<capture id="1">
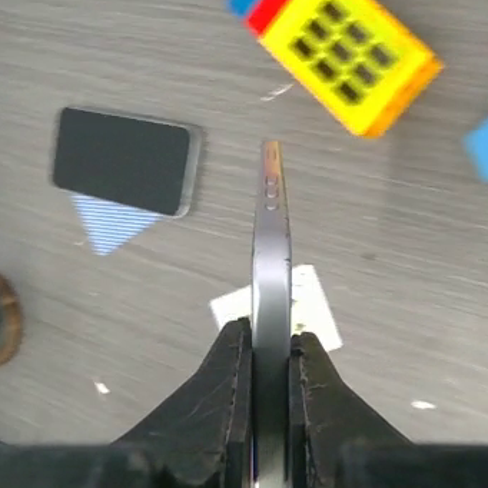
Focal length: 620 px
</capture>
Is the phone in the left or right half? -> left
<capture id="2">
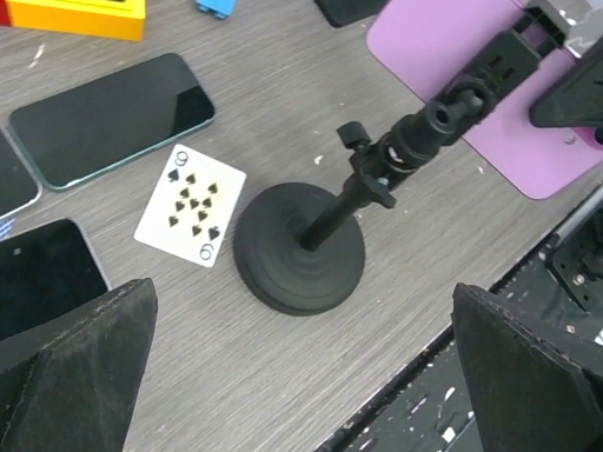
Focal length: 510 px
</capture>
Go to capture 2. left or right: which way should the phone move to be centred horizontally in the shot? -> right
